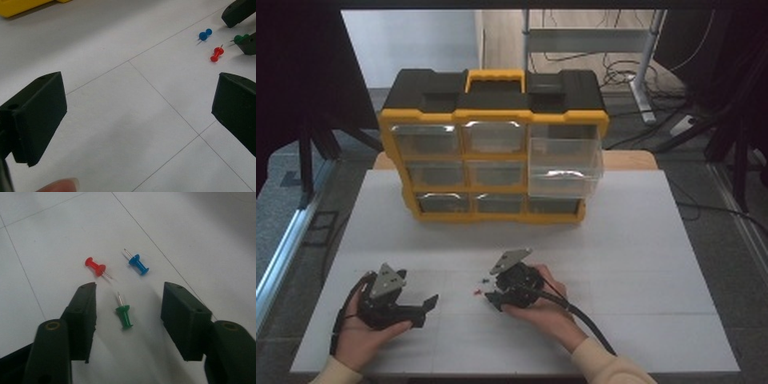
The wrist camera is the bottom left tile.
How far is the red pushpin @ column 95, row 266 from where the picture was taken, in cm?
11.7 cm.
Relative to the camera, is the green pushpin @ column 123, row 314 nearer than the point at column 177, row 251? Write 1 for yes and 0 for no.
1
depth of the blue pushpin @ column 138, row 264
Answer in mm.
120 mm.
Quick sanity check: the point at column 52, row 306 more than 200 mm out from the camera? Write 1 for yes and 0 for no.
0
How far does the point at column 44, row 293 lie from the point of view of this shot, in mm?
114 mm.
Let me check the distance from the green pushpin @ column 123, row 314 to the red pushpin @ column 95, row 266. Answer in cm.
3.8 cm.
